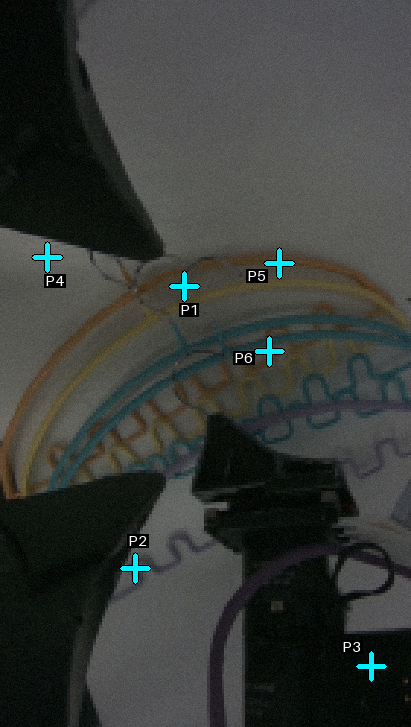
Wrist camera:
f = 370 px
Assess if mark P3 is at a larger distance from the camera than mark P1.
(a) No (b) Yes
(a)

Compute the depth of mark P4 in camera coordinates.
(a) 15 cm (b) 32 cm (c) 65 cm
(b)

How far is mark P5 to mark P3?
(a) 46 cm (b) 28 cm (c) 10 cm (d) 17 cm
(b)

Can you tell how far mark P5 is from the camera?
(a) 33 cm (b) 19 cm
(a)

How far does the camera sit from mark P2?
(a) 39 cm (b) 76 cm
(a)

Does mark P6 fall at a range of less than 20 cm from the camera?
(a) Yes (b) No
(b)

